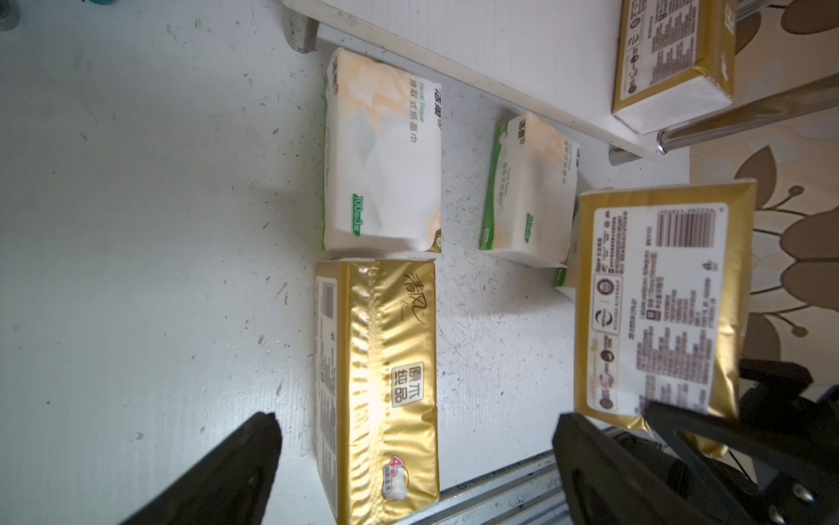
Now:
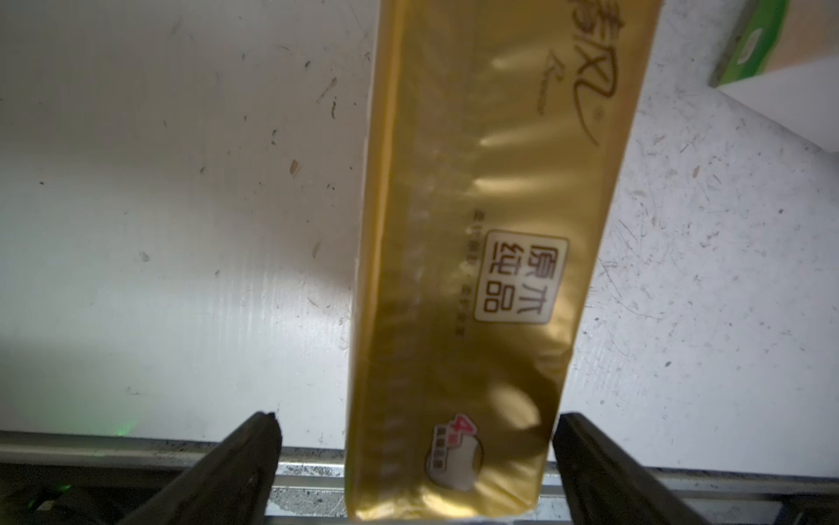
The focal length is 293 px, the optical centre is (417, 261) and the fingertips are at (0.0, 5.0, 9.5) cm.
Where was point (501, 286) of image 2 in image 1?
[401, 389]
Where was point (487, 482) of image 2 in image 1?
[413, 490]
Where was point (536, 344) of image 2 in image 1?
[420, 409]
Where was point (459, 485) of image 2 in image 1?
[400, 497]
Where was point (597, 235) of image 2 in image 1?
[433, 356]
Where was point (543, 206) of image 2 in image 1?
[411, 352]
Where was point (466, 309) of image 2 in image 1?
[388, 404]
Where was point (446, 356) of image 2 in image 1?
[384, 429]
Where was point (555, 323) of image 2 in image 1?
[426, 397]
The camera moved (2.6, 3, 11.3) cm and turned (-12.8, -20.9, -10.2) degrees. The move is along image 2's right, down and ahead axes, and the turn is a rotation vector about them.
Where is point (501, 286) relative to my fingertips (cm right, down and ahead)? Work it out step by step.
In image 1: (401, 389)
Lens distortion: small, but non-square pixels can throw off triangulation
Estimated depth ≈ 8.0 cm
Right of the camera = (x − centre x) × depth ÷ focal length = (501 − 417) × 8.0 ÷ 293 = 2.3 cm
Down from the camera = (y − centre y) × depth ÷ focal length = (286 − 261) × 8.0 ÷ 293 = 0.7 cm
Offset = (right, down, depth) − fingertips = (2.3, 0.7, 8.0) − (0.0, 5.0, 9.5) = (2.3, -4.3, -1.5) cm
Would closing now pinch that exact spot? no
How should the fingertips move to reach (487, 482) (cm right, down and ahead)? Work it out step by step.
In image 1: (413, 490)
Lens distortion: small, but non-square pixels can throw off triangulation
Estimated depth ≈ 9.4 cm
Right of the camera ≈ 2.3 cm
Down from the camera ≈ 6.7 cm
Offset = (right, down, depth) − fingertips = (2.3, 6.7, 9.4) − (0.0, 5.0, 9.5) = (2.3, 1.7, -0.1) cm
Would closing now pinch that exact spot? maybe
